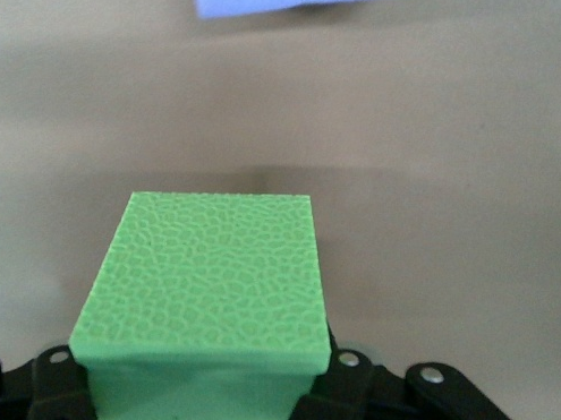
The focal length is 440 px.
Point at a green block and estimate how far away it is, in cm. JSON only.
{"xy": [200, 333], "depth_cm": 10.0}
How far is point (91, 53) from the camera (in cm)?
17.5
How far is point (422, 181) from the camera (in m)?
0.18
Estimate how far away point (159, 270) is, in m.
0.12
